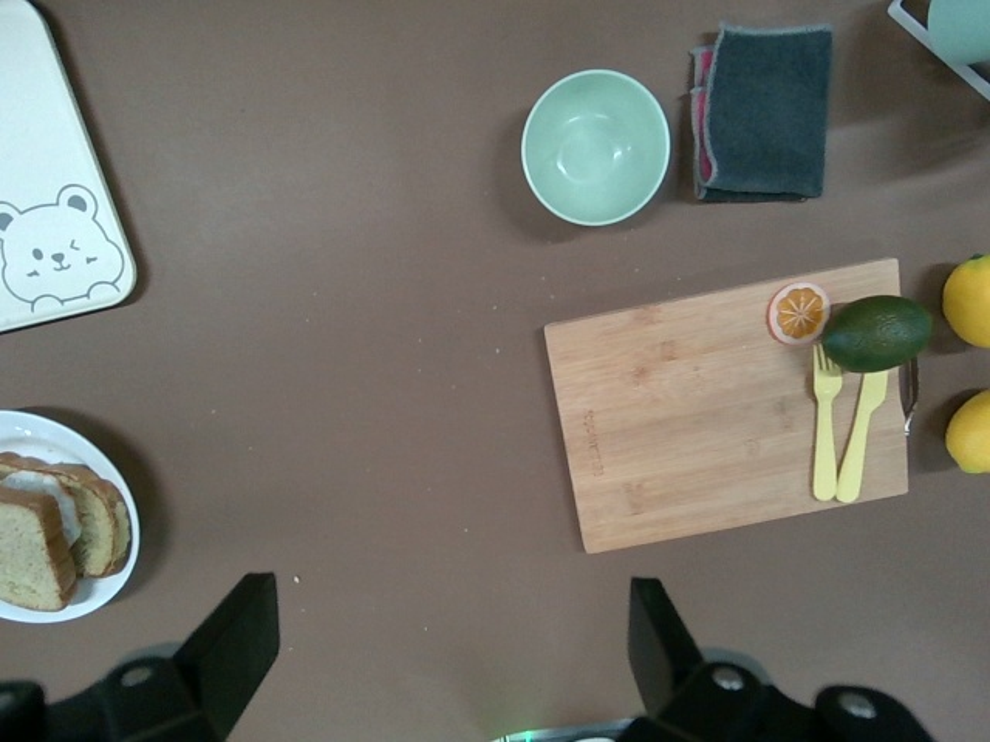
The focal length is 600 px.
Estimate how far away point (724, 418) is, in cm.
57.3
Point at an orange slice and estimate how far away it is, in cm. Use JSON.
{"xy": [800, 311], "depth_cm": 54.5}
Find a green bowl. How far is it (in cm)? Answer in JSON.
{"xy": [596, 146], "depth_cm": 51.5}
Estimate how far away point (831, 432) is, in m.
0.57
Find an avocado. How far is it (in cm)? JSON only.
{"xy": [876, 331], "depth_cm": 49.6}
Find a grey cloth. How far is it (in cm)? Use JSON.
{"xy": [760, 110], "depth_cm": 50.6}
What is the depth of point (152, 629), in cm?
64.2
